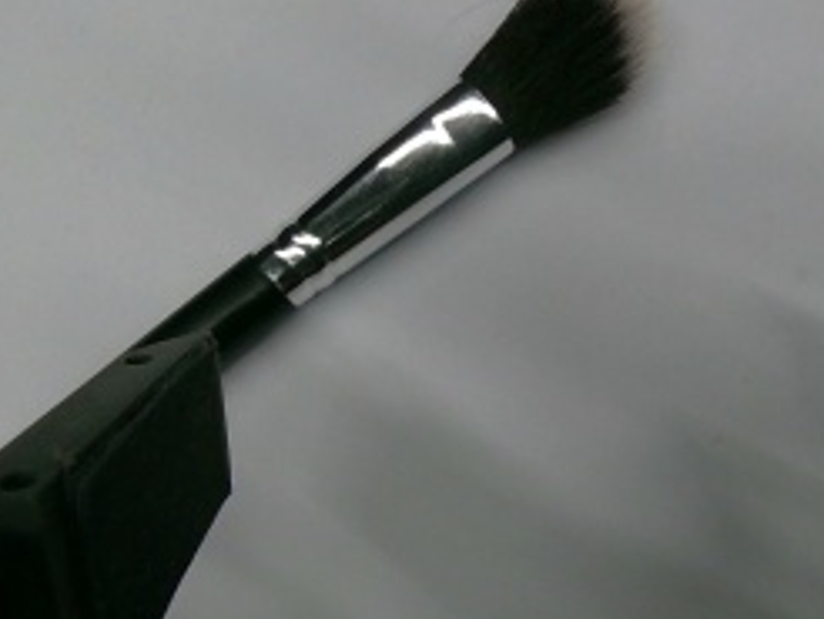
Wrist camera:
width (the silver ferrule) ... 1.3 cm
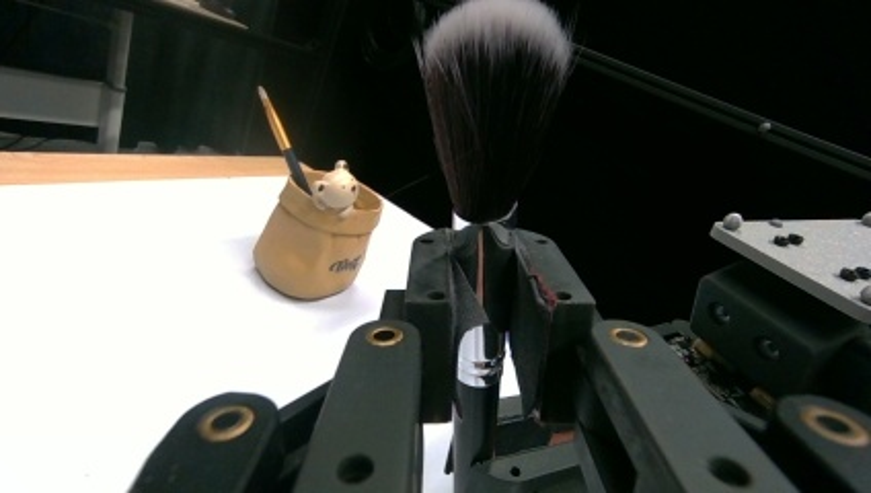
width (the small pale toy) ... 2.5 cm
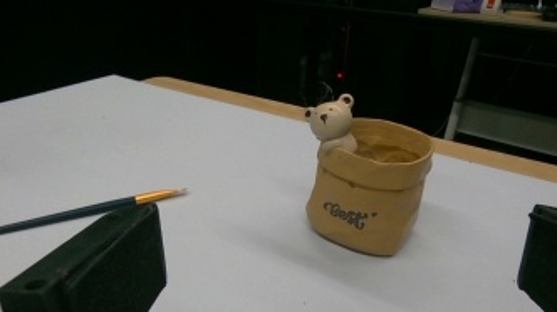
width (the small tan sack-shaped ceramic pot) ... 7.1 cm
